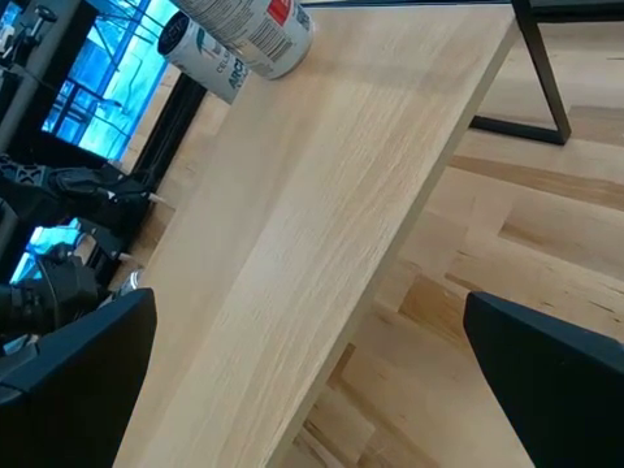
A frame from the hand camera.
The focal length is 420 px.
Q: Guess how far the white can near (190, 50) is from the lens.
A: 0.45 m
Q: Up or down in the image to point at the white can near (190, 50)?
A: Up
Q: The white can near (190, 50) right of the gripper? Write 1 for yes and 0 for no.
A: 0
